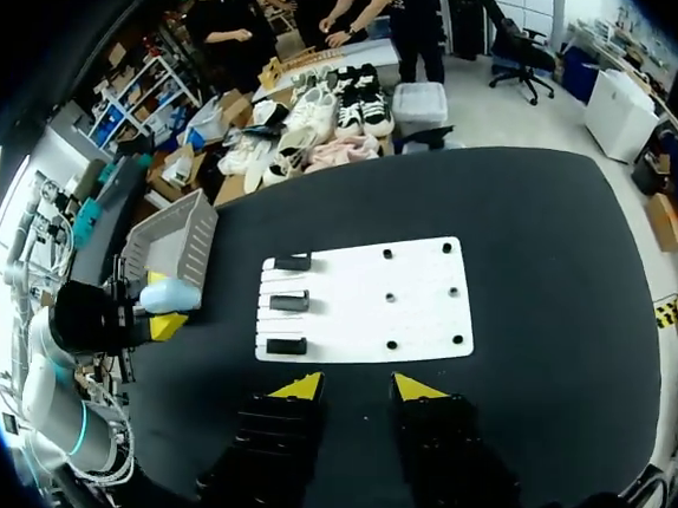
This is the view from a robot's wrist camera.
Operator: The location of the grey basket at pixel (170, 243): how do I move the white board at pixel (351, 324) there, using the camera's left/right, up/down and forward/back? In cm, please. Count right and up and forward as positive. Answer in JSON.
Robot: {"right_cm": -47.4, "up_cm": 15.2, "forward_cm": 18.5}
Operator: Is the white board at pixel (351, 324) less wide than 40 centimeters? Answer in JSON.
Robot: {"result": true}
